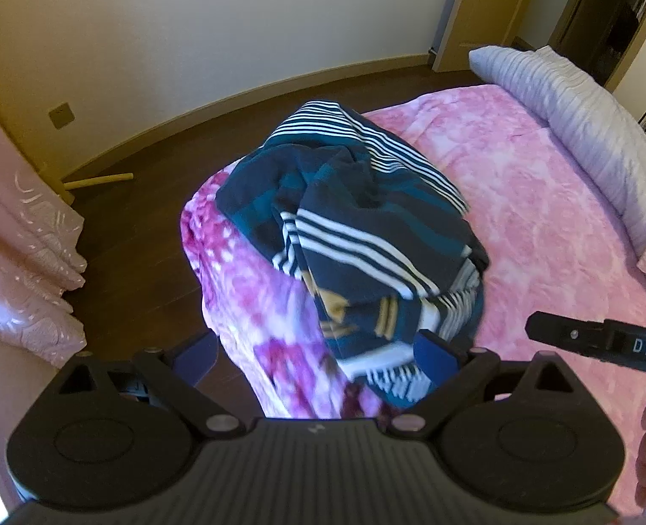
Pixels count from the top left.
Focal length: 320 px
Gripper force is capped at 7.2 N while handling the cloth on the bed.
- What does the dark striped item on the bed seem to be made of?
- It seems to be made of soft fabric.
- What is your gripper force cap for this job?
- 7.2 N
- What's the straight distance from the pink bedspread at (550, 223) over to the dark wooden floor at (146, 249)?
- 41.3 inches
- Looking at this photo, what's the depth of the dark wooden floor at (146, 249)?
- 34.2 inches
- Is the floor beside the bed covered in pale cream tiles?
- No, the floor is dark brown and looks like wood.
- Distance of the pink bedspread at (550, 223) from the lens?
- 18.9 inches
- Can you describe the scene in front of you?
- I'm looking down at a bed with a pink patterned cover, with a crumpled dark striped cloth item lying on it and a pale pillow to the right. Beyond the bed are a dark floor, a plain light wall and part of a door, with a pinkish curtain on the left. My black gripper is in the foreground.
